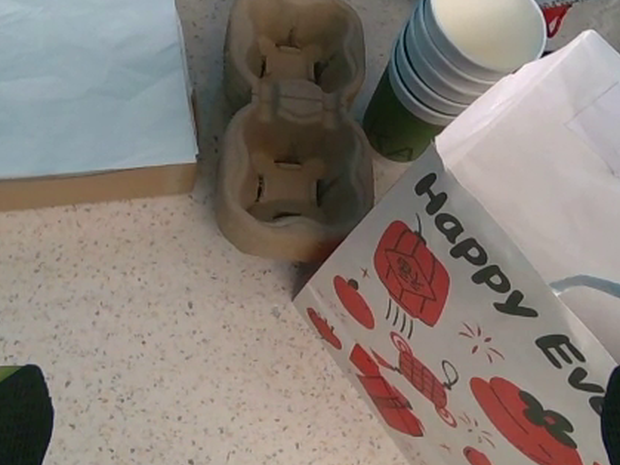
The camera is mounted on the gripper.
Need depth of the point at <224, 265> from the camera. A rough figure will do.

446 mm

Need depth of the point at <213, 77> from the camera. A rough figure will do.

501 mm

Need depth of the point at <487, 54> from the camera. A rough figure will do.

380 mm

